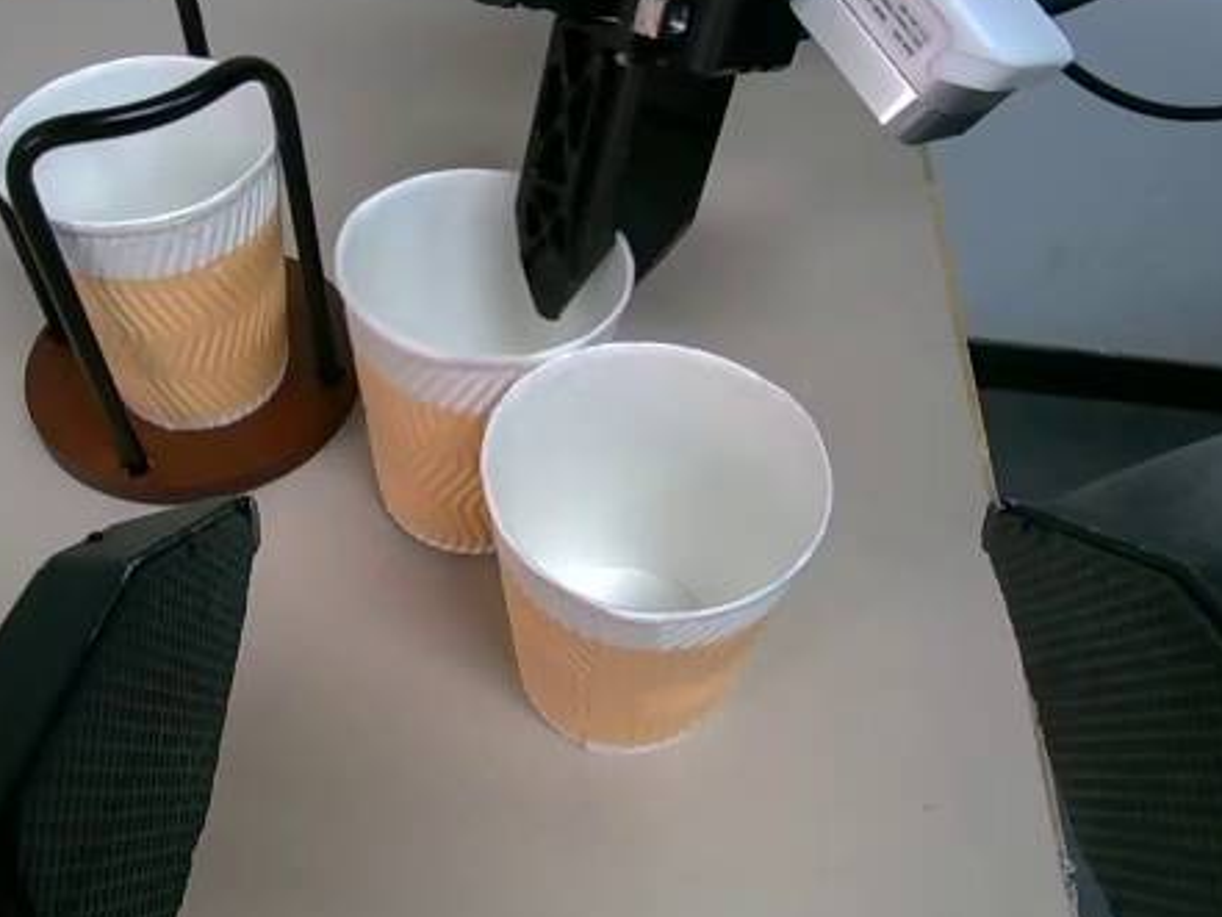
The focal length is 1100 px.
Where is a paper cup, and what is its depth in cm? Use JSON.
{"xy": [658, 486], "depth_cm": 26.6}
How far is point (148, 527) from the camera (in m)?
0.088
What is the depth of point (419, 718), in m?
0.273
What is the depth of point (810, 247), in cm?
38.0
